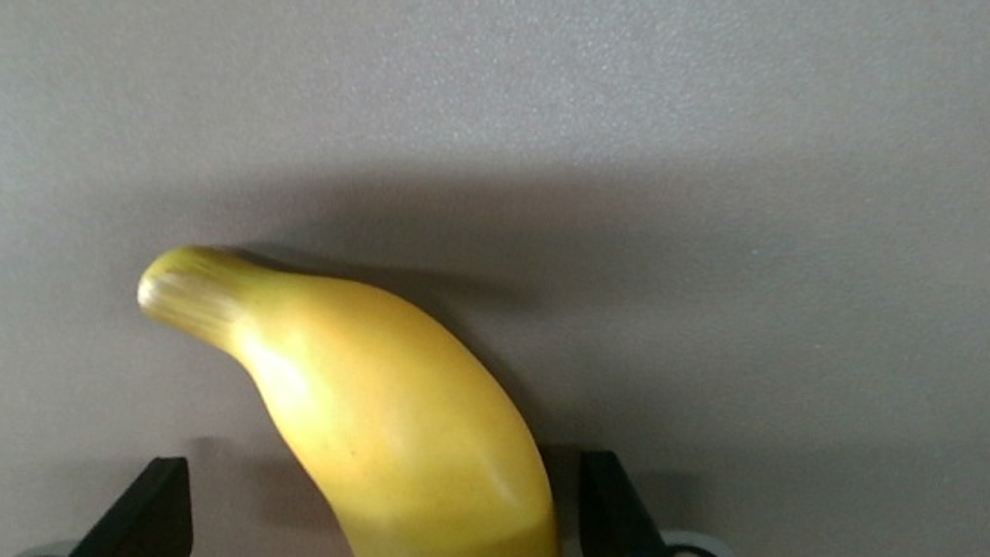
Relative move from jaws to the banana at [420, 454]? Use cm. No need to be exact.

right by 1, up by 2, back by 4

